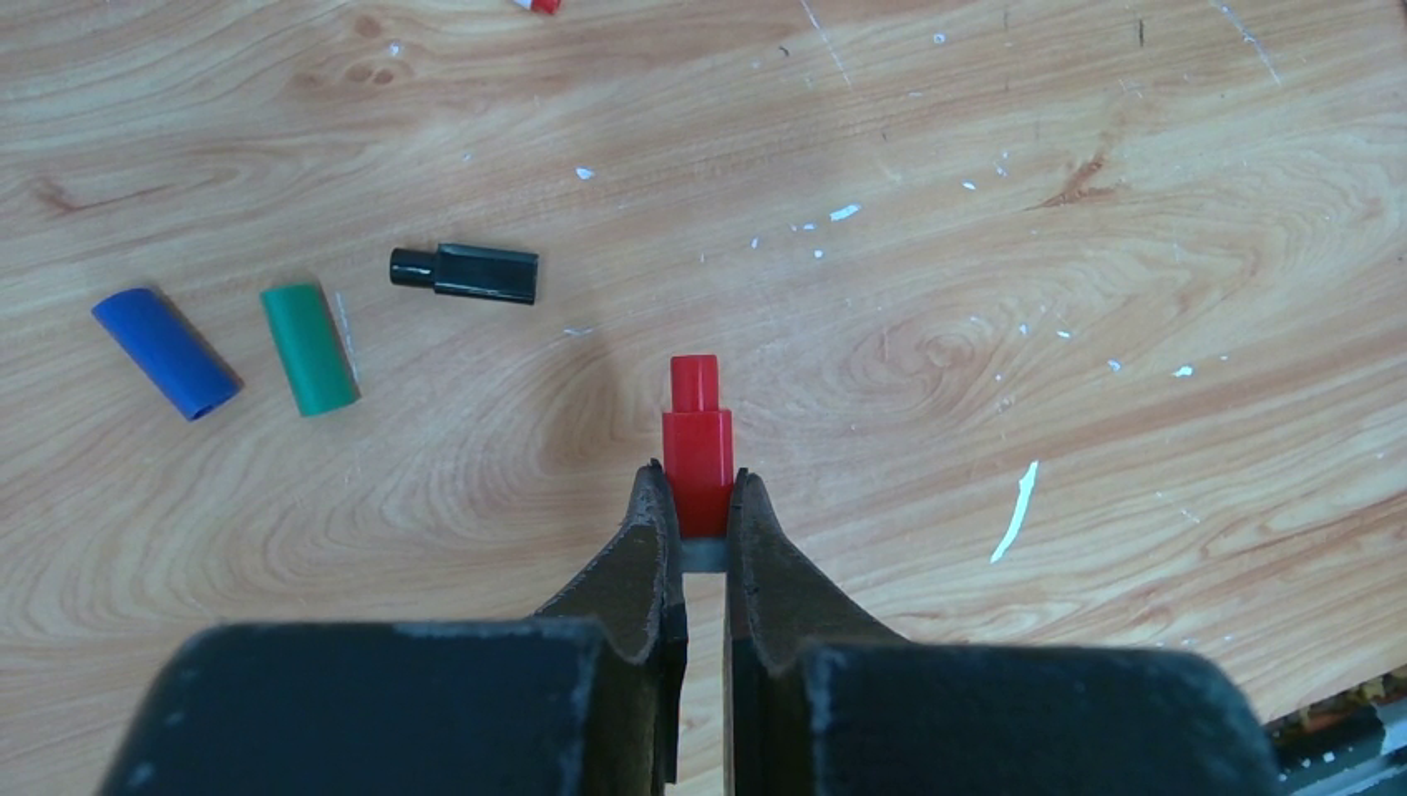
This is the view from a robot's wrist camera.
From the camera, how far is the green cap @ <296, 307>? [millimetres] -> Depth: 164 mm.
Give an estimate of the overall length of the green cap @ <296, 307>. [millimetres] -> It's about 30 mm long.
